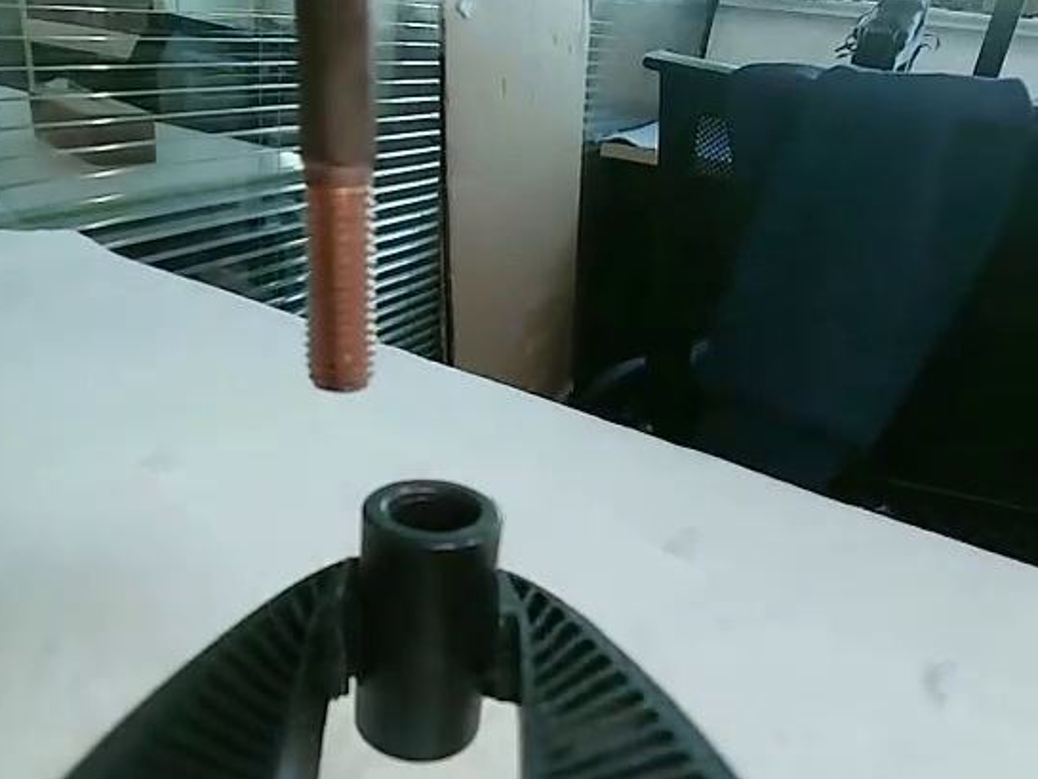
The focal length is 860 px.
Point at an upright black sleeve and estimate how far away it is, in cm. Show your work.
Location: (427, 623)
Opposite edges: (416, 761), (432, 481)
Size in pixels = sqrt((432 - 416)^2 + (761 - 481)^2) = 280 px
Actual size ≈ 4.1 cm
Depth = focal length * actual size / size in pixels = 860 * 4.1 / 280 = 12.6 cm
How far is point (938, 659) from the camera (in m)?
0.362
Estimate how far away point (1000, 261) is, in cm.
52.1
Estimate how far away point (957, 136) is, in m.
0.475
